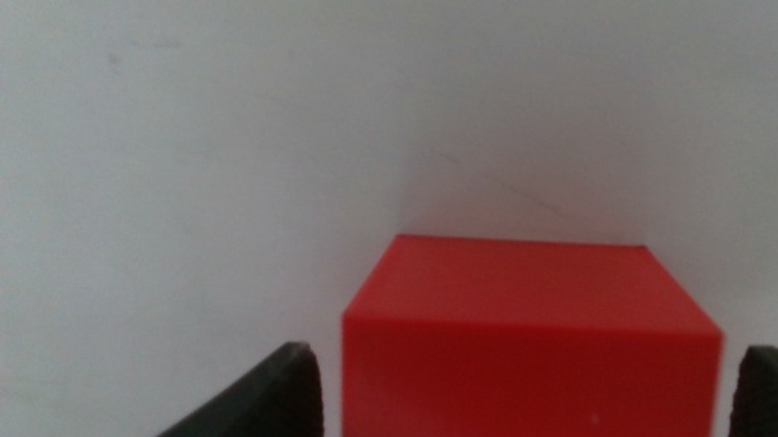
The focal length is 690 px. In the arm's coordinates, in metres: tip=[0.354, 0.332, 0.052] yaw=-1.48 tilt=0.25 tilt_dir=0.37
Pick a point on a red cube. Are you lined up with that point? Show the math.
Red cube: pixel (530, 357)
Spot straight below the gripper: (525, 395)
Offset right in the picture ≈ 0.001 m
Offset up in the picture ≈ 0.012 m
Picture right, in the arm's axes = (cos(yaw), sin(yaw)) = (cos(-1.48), sin(-1.48)) = (0.091, -0.996)
Picture up, in the arm's axes = (-sin(yaw), cos(yaw)) = (0.996, 0.091)
Move = offset right × picture right + offset up × picture up = 0.001 × (0.091, -0.996) + 0.012 × (0.996, 0.091) = (0.012, 0.000) m
Target = tip + move = (0.354, 0.332) + (0.012, 0.000) = (0.366, 0.332) m
Distance to move = √(0.012² + 0.000²) = 0.012 m
Lined up (within 0.02 m)? 0.012 < 0.02, so yes
